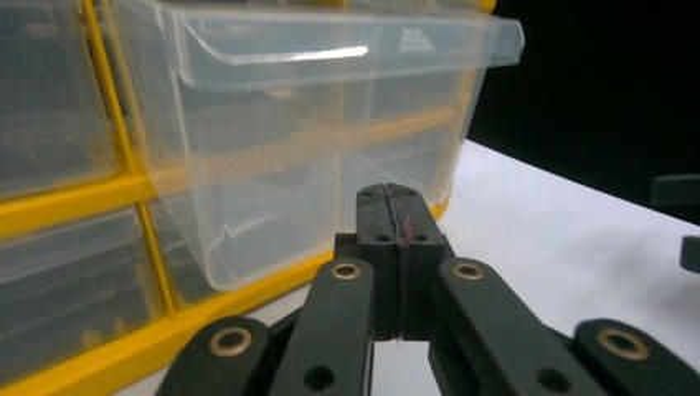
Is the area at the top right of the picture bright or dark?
It is very dark, almost black.
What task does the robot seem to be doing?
It seems to be opening or closing a drawer of a storage cabinet.
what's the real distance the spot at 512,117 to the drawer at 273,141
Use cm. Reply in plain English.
Measured in 3D, the distance from the spot at 512,117 to the drawer at 273,141 is 97.6 cm.
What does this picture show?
A closed black robotic gripper is in front of a yellow-framed storage cabinet with clear plastic drawers, one of which is pulled out, on a white surface.
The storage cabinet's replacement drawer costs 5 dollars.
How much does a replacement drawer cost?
A replacement drawer costs 5 dollars.
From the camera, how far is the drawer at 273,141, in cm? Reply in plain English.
The distance from the camera to the drawer at 273,141 is 19.8 cm.
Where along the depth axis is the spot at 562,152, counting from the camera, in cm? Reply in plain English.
The distance from the camera to the spot at 562,152 is 94.3 cm.
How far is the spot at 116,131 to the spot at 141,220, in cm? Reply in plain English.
Straight-line distance, the spot at 116,131 to the spot at 141,220: 4.5 cm.
